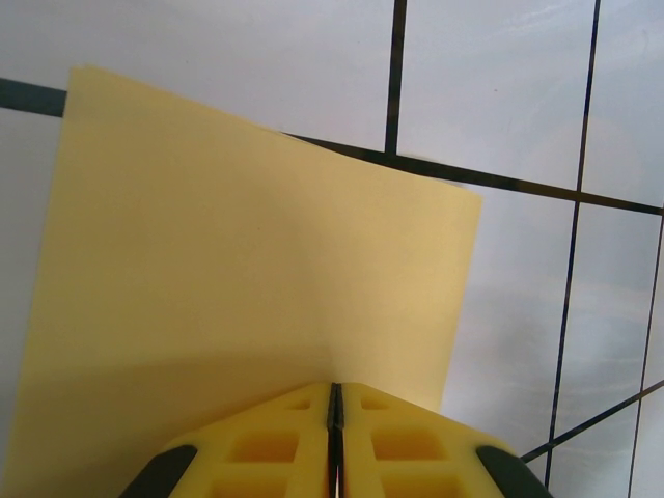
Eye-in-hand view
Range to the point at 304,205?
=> approximately 3.4 inches
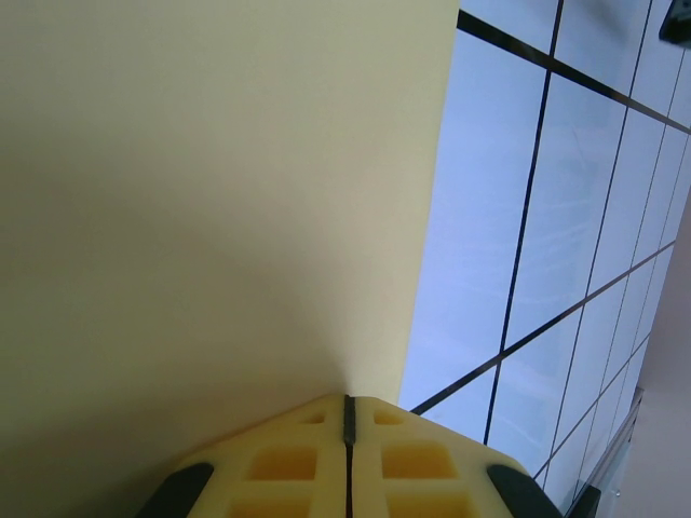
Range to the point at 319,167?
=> approximately 2.9 inches
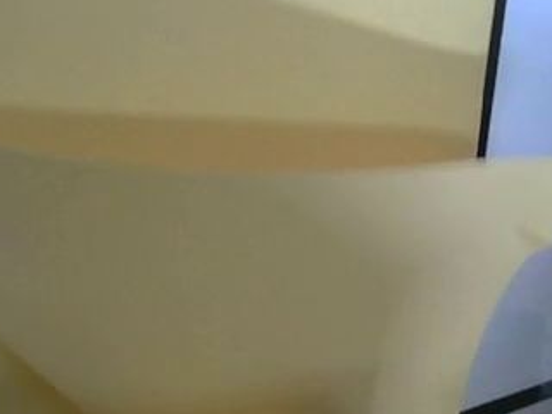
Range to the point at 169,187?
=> approximately 2.9 inches
